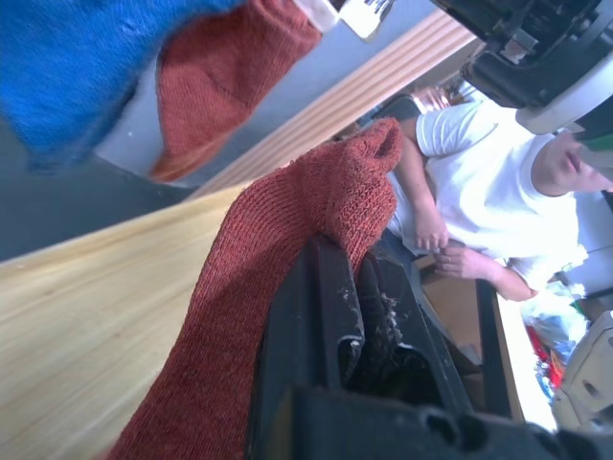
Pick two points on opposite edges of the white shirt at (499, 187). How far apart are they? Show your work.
Real size ~ 50.4 cm
Opposite edges: (470, 103), (536, 290)
Size in the image = sqrt((536 - 470)**2 + (290 - 103)**2) = 198 px
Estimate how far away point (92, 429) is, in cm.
23.5
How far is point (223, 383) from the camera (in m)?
0.084
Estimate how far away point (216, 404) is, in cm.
8.2
